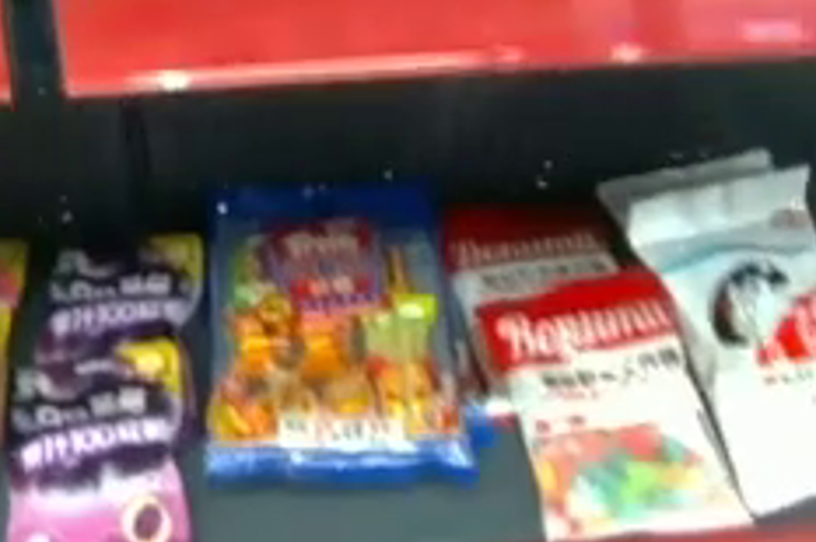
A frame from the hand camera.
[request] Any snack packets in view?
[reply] Yes.
